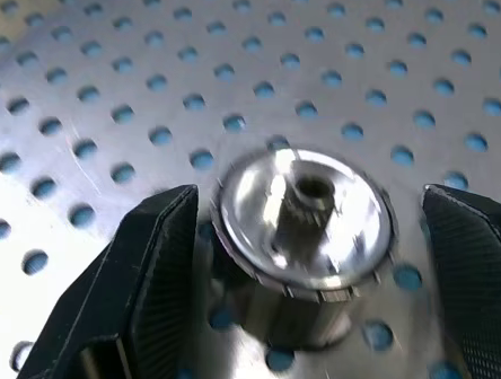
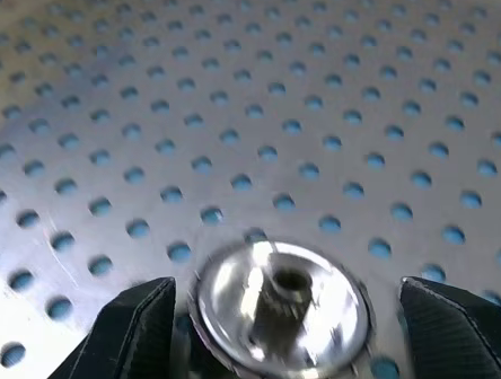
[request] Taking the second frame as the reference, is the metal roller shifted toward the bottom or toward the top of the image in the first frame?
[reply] toward the top
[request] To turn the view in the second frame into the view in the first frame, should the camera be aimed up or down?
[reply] down
